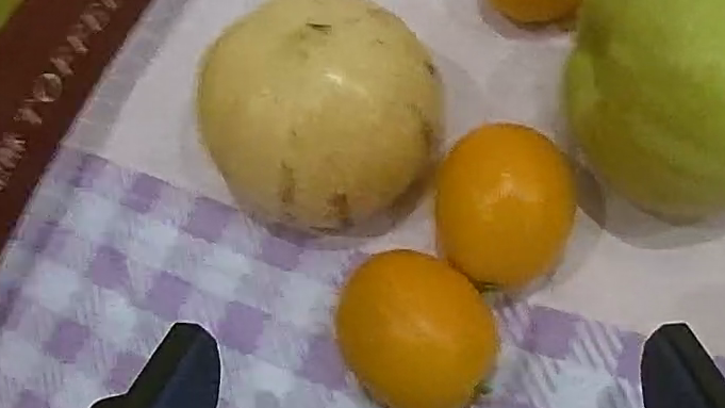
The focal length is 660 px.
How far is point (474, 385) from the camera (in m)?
0.136
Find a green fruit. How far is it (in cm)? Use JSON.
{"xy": [695, 85], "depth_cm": 12.9}
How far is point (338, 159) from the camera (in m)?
0.149
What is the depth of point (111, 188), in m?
0.189
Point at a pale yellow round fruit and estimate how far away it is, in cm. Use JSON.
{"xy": [322, 108], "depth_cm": 14.6}
